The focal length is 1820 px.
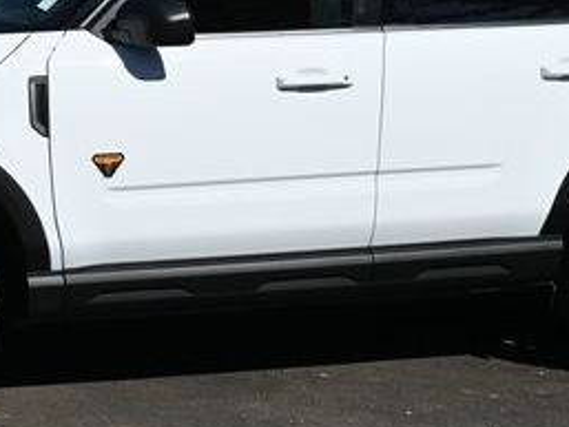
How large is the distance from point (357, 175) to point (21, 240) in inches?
47.6

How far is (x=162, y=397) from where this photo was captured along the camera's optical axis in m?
6.56

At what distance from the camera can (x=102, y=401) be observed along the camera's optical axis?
6483 millimetres

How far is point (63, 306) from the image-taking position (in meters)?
6.15

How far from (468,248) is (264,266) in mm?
800

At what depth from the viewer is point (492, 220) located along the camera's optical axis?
6.65 m

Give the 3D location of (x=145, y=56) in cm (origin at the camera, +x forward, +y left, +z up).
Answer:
(612, 47, 53)

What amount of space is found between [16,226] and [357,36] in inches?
54.1

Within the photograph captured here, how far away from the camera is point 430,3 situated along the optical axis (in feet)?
21.5

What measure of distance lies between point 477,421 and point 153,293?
3.98ft

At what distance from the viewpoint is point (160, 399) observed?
6.53 meters

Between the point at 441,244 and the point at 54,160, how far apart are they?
1.47 m

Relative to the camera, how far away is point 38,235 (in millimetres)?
6065

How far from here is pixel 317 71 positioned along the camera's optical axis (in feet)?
20.7

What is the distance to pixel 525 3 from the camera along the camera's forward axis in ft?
22.0

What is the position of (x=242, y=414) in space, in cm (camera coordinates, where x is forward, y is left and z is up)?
(637, 15, -70)

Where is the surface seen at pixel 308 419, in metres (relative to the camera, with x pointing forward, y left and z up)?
(6.34, -0.08, -0.71)
